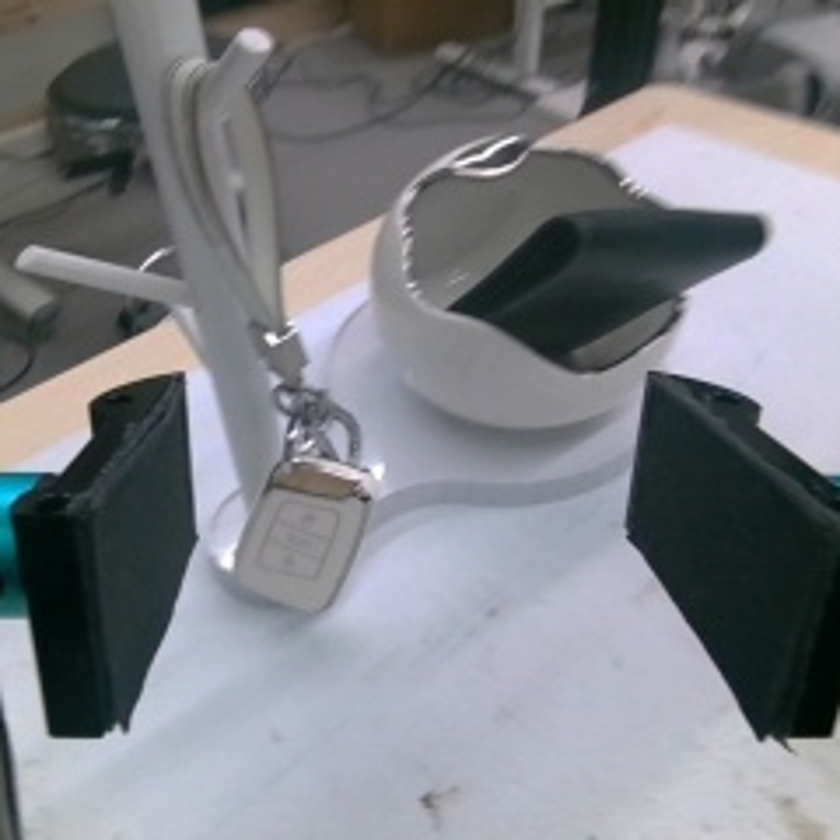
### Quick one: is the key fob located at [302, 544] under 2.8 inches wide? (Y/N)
Y.

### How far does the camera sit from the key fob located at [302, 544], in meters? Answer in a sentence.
The camera is separated from the key fob located at [302, 544] by 0.269 meters.

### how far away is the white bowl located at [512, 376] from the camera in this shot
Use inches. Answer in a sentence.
Relative to the camera, the white bowl located at [512, 376] sits at a depth of 11.4 inches.

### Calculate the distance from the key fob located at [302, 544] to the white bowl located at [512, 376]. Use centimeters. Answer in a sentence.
Measured in 3D, the distance from the key fob located at [302, 544] to the white bowl located at [512, 376] is 10.2 centimeters.

